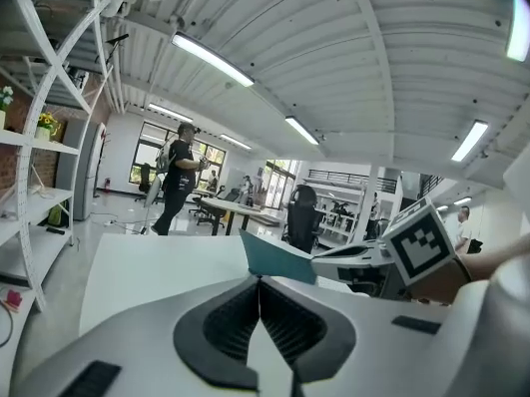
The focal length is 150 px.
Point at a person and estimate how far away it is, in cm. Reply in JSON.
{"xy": [177, 176], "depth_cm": 163.8}
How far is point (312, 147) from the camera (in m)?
4.294
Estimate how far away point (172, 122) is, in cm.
448.7
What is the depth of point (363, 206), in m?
3.556
